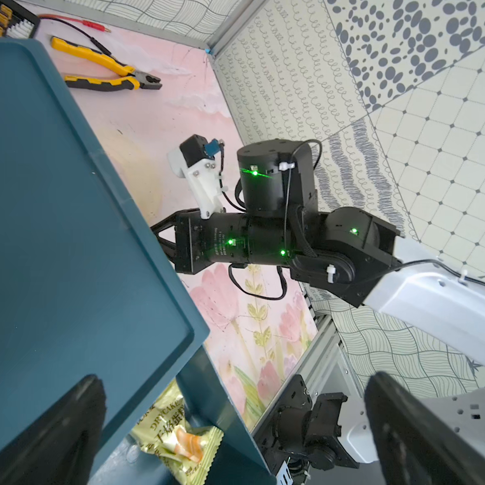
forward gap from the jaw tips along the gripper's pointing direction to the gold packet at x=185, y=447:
5.1 centimeters
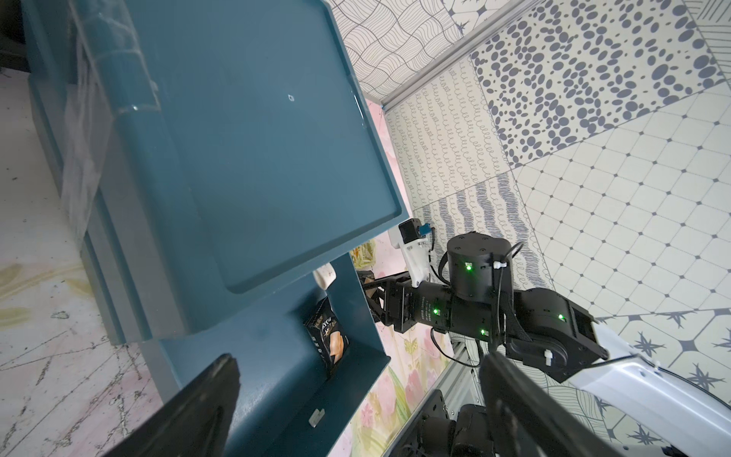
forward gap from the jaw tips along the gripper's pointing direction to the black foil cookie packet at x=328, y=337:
18.5 centimeters
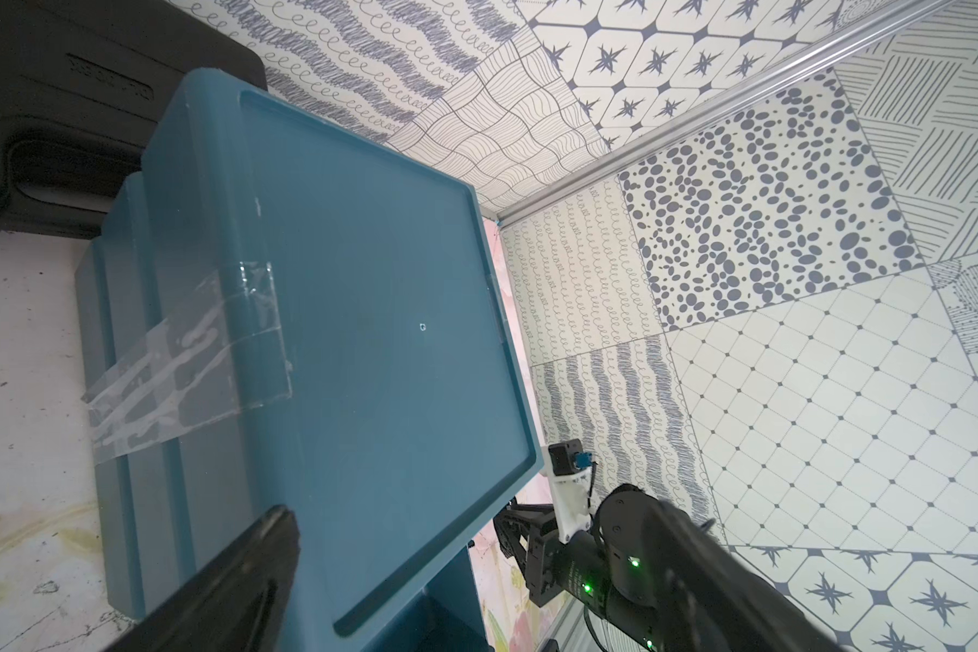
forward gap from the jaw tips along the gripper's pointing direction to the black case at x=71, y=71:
21.1 centimeters
